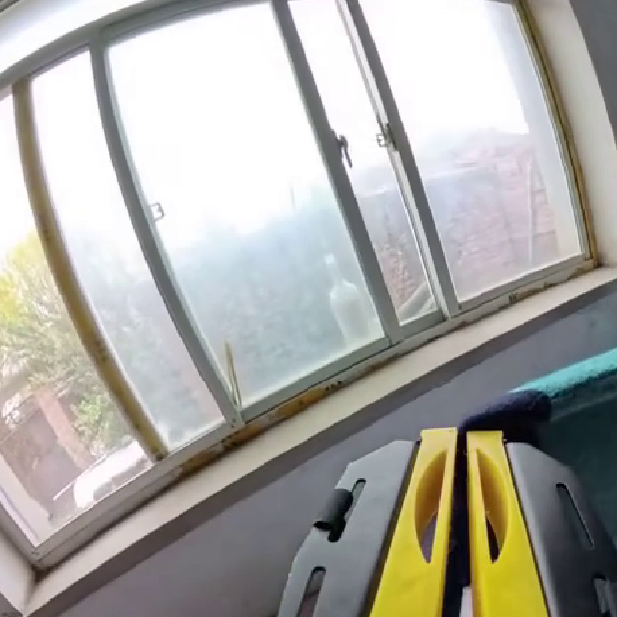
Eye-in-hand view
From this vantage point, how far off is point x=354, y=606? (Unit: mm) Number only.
56

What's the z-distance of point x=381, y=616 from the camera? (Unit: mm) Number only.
53

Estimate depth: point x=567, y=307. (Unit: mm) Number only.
1196

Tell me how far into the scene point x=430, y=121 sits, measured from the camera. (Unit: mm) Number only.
1338

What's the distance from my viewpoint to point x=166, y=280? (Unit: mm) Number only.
1117

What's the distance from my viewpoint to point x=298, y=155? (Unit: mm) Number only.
1231

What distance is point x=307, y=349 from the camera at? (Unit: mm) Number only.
1269

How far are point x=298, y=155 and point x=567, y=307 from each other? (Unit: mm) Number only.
1074

